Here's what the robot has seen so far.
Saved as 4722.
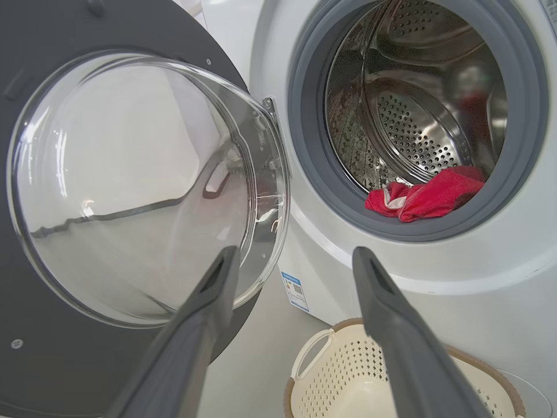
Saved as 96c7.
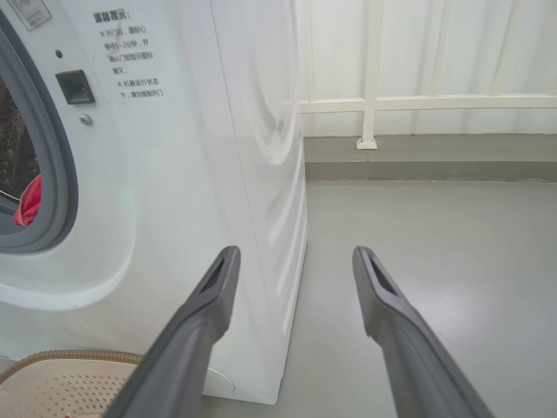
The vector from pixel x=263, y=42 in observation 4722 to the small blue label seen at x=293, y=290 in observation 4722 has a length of 52.5 cm.
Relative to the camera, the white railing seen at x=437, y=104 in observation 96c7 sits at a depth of 86.6 cm.
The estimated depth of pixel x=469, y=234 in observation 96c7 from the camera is 68.2 cm.
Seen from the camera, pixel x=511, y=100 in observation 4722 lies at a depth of 24.9 cm.
